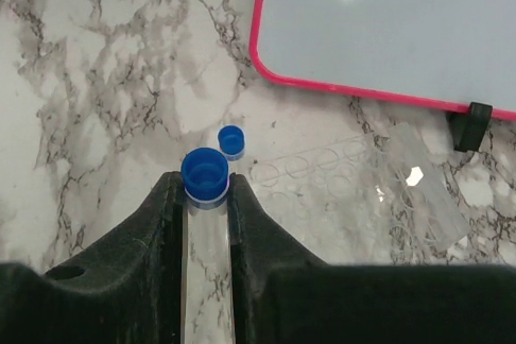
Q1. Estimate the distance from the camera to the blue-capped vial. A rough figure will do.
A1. 13 centimetres

